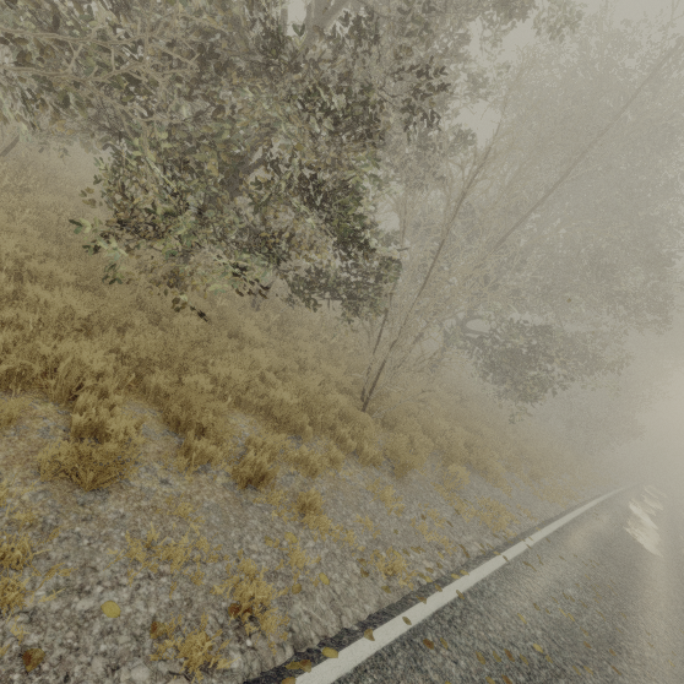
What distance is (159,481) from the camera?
4347 millimetres

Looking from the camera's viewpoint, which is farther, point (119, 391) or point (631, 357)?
point (631, 357)

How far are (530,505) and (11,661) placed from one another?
12160 millimetres

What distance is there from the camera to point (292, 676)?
10.5 ft

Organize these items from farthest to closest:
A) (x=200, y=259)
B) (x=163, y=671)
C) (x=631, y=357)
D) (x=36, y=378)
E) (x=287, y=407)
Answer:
(x=631, y=357) → (x=200, y=259) → (x=287, y=407) → (x=36, y=378) → (x=163, y=671)

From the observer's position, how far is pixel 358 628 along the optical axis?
13.2 ft

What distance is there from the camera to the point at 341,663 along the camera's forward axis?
3503 mm

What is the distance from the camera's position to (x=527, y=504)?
11462mm

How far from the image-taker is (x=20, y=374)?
15.0ft

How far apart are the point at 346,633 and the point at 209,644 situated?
153cm

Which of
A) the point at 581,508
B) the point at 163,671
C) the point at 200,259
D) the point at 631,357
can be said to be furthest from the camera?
the point at 631,357

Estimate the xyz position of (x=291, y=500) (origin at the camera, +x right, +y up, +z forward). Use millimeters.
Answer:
(-685, -2155, 5343)

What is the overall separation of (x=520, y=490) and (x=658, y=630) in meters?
4.49

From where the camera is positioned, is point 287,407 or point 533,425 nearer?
point 287,407

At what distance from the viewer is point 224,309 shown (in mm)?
10477

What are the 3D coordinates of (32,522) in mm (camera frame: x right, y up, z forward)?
(-2493, -1460, 3225)

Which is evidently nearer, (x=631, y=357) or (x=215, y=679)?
(x=215, y=679)

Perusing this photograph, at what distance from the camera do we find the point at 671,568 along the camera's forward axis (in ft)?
45.4

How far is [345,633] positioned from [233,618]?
1.26 metres

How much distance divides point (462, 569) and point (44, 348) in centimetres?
653

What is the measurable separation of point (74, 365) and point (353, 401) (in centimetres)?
656

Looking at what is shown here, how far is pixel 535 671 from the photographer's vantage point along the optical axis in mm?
4802

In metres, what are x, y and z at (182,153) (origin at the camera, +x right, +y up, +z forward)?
(-2.95, 3.47, 7.31)
